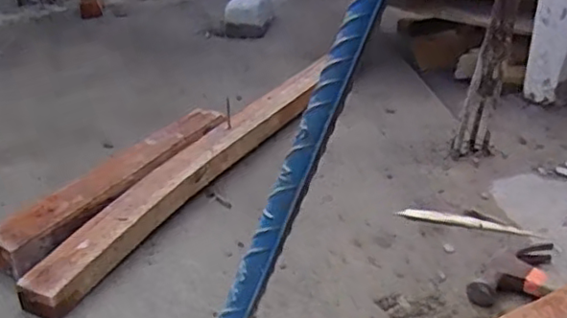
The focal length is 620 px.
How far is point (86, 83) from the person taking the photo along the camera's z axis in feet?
4.369

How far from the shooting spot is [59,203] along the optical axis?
81.7 cm

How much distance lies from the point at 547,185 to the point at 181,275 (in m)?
0.521

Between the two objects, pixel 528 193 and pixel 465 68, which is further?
pixel 465 68

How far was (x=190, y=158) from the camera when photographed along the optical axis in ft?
3.061

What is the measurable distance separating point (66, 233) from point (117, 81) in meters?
0.608

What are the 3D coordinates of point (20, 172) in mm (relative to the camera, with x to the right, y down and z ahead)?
(-439, 24, 1008)

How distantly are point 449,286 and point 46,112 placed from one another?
84.9 cm

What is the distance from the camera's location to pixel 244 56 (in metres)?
1.451

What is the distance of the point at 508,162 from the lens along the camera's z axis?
3.172ft

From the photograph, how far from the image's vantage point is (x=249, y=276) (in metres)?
0.417

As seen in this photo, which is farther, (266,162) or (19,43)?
(19,43)

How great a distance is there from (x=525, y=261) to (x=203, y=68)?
0.843m

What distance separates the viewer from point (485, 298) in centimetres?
70.9

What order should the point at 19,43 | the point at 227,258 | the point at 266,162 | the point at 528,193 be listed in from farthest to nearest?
the point at 19,43
the point at 266,162
the point at 528,193
the point at 227,258

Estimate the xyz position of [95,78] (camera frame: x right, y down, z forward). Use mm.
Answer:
(-420, -181, 1352)

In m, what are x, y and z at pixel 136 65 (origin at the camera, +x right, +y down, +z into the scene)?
(-0.336, -0.214, 1.391)

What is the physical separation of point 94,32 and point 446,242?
1.168m

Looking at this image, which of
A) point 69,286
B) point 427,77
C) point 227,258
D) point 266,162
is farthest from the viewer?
point 427,77

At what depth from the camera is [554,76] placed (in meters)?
1.130

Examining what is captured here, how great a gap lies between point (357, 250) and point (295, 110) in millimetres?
378

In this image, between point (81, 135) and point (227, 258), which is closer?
point (227, 258)

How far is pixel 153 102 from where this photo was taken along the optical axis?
128.1cm
